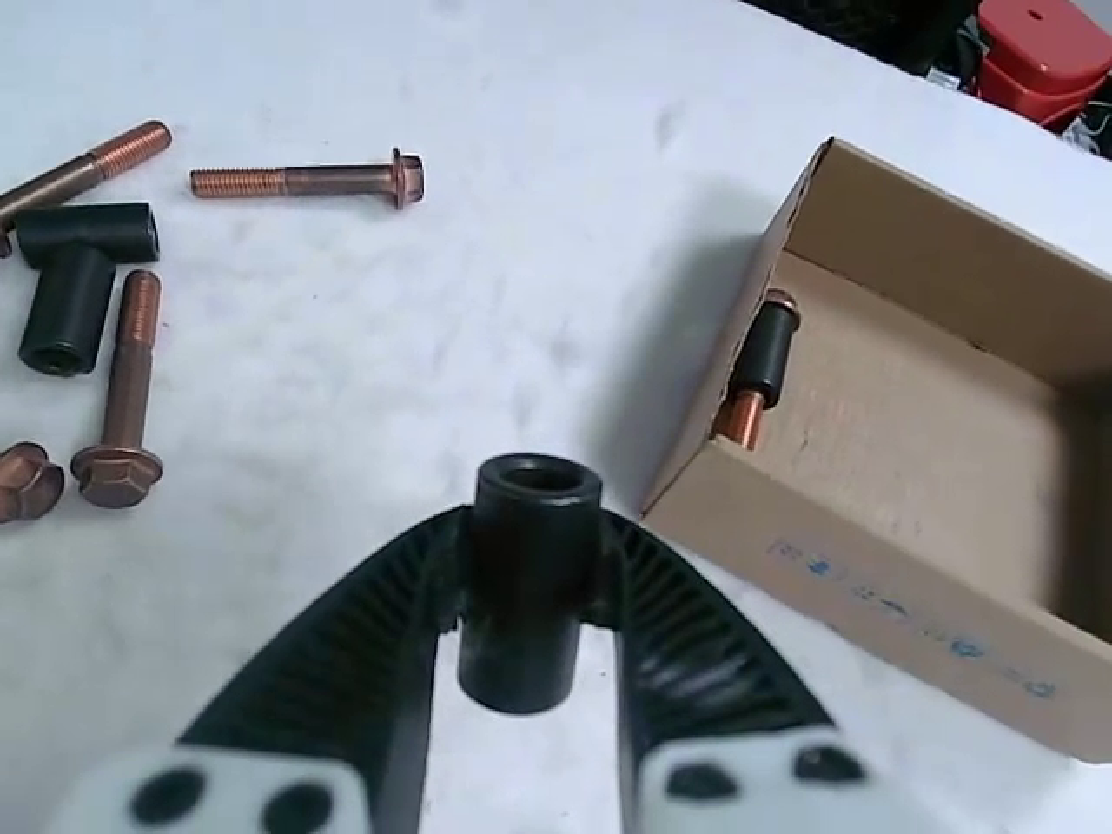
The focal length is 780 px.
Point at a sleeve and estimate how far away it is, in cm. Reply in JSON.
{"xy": [527, 600], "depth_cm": 11.8}
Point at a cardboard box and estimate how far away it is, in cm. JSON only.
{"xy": [904, 593], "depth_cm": 18.7}
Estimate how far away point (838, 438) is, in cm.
24.8
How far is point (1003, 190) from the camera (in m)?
0.340
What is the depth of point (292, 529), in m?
0.199
